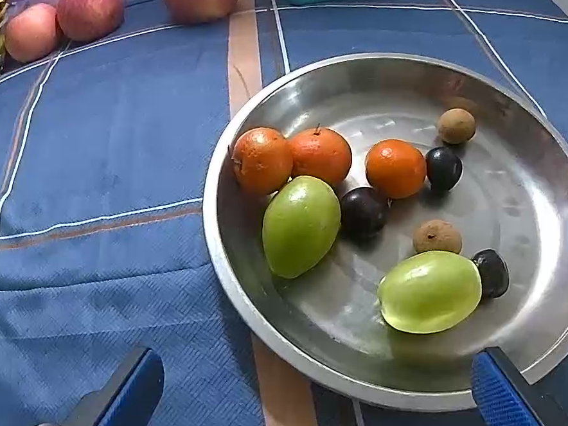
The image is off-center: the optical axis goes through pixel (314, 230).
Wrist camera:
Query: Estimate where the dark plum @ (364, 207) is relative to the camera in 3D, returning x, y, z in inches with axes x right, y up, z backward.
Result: [1.1, 0.7, -8.4]
